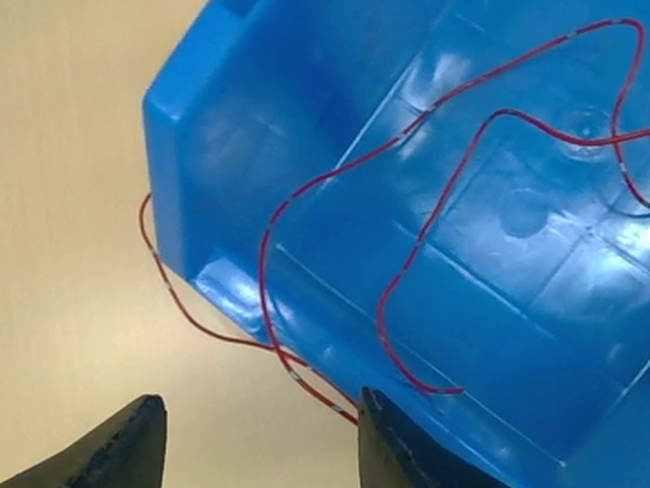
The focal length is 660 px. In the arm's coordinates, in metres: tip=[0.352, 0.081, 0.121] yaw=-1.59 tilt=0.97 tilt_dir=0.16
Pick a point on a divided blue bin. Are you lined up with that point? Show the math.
Divided blue bin: at (627, 346)
Where the gripper would land if it went straight down: (334, 392)
Gap right in the picture ~ 0.097 m
Gap up in the picture ~ 0.014 m
Picture right, in the arm's axes = (cos(yaw), sin(yaw)) = (cos(-1.59), sin(-1.59)) = (-0.019, -1.000)
Picture up, in the arm's axes = (-sin(yaw), cos(yaw)) = (1.000, -0.019)
Move = gap right * picture right + gap up * picture up = 0.097 * (-0.019, -1.000) + 0.014 * (1.000, -0.019) = (0.012, -0.097) m
Target = tip + move = (0.352, 0.081) + (0.012, -0.097) = (0.364, -0.016) m
Distance to move = sqrt(0.012**2 + (-0.097)**2) = 0.098 m
Lined up (within 0.02 m)? 0.098 >= 0.02, so no
